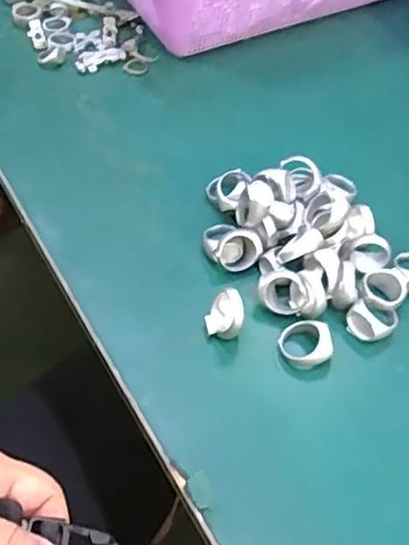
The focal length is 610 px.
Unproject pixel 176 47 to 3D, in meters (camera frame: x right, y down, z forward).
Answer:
(-0.023, -0.182, 0.478)

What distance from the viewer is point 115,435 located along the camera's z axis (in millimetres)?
567

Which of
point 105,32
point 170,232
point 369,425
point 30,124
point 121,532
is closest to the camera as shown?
point 369,425

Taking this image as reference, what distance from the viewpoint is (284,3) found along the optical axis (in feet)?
1.609

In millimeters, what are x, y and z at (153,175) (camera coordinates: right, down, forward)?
(-36, -68, 419)

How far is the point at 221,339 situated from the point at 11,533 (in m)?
0.136

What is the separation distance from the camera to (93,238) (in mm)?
382

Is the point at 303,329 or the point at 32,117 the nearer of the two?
the point at 303,329

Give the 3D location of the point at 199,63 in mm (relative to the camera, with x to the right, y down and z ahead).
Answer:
(-4, -173, 491)

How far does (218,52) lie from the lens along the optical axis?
495 millimetres

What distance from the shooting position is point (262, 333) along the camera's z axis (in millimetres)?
337

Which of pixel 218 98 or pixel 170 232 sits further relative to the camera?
pixel 218 98

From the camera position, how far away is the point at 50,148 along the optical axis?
0.433 m

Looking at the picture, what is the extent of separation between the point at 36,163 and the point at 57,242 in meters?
0.081

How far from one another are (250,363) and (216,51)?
0.286 metres

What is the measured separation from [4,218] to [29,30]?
2.486 ft

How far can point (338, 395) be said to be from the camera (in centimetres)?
32.0

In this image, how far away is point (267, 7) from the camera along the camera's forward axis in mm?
486

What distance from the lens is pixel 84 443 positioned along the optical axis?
1.843ft

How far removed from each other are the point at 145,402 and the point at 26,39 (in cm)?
34.5

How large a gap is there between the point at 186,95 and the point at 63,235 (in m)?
0.161

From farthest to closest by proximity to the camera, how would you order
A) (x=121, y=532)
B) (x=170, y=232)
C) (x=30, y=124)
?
(x=121, y=532) > (x=30, y=124) > (x=170, y=232)

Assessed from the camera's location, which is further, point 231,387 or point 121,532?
point 121,532
